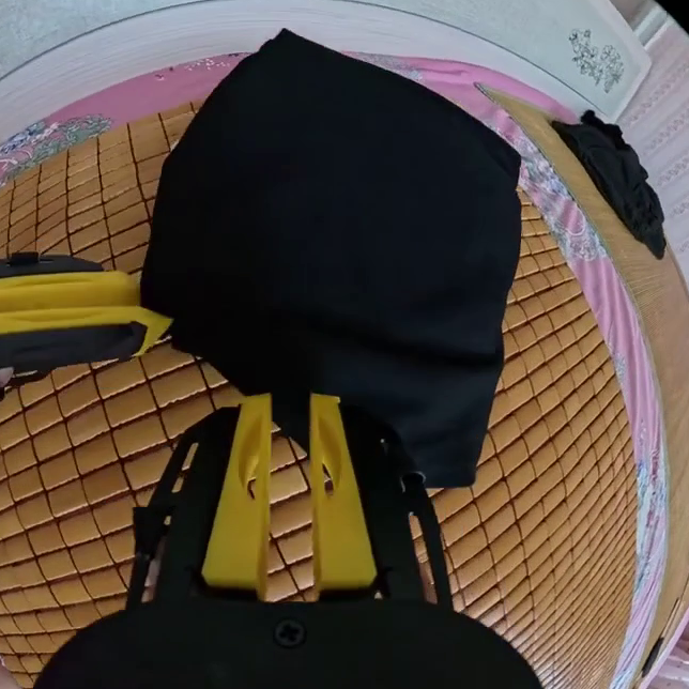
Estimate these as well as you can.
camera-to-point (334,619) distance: 0.039m
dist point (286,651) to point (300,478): 0.202m
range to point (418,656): 0.033m
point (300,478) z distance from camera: 0.224m
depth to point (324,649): 0.033m
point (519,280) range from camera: 0.372m
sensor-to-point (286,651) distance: 0.032m
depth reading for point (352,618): 0.039m
